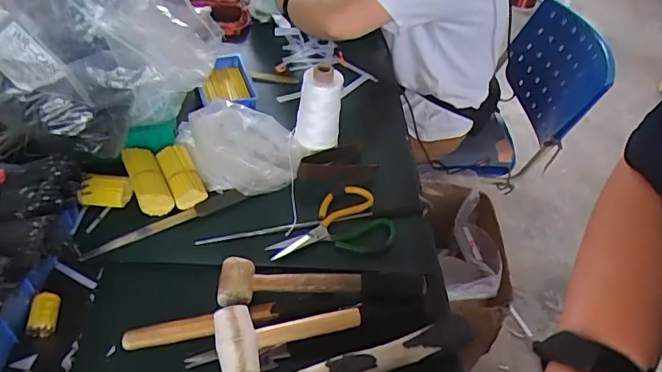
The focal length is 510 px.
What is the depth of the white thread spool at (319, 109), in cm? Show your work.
Opposite edges: (322, 64), (313, 153)
Actual span parallel to the image plane: about 13.8 cm
Apparent span = sqrt((322 - 313)^2 + (153 - 64)^2) = 89 px
Distance from the camera = focal length * actual span / apparent span = 510 * 13.8 / 89 = 79.1 cm
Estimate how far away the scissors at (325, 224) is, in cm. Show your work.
Opposite edges: (269, 246), (394, 236)
Actual span parallel to the image plane: about 18.4 cm
Apparent span = sqrt((394 - 269)^2 + (246 - 236)^2) = 125 px
Distance from the camera = focal length * actual span / apparent span = 510 * 18.4 / 125 = 75.1 cm
